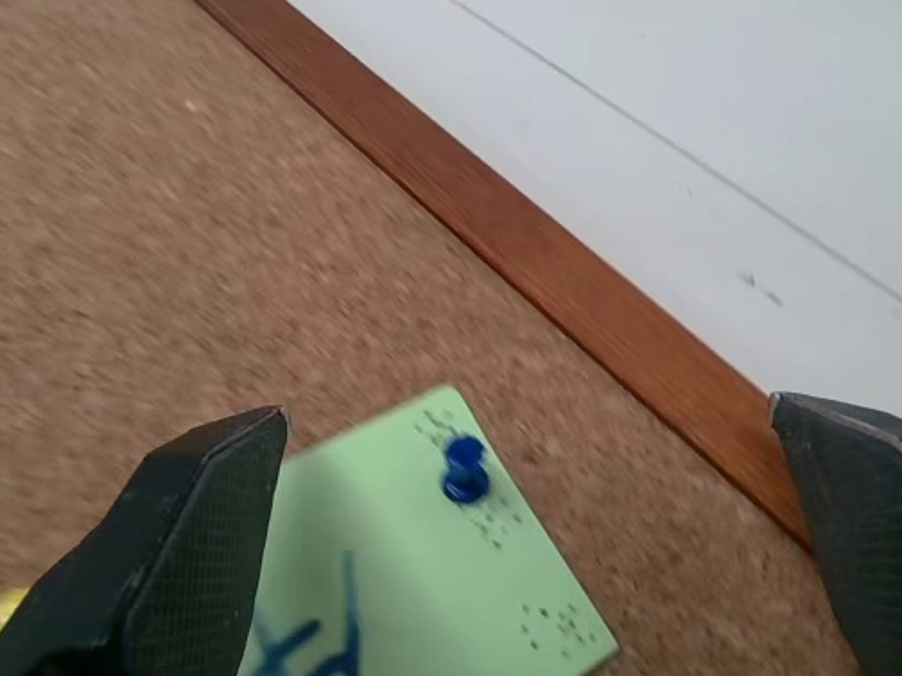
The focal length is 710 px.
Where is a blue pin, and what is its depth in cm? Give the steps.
Pixel: (465, 470)
Edges: (466, 434), (466, 502)
Size in the image = 502 - 434 = 68 px
True size: about 1.1 cm
Distance = focal length * true size / size in the image = 710 * 1.1 / 68 = 11.5 cm
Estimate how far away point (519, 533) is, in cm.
11.1
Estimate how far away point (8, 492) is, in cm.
10.8
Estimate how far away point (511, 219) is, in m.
0.14
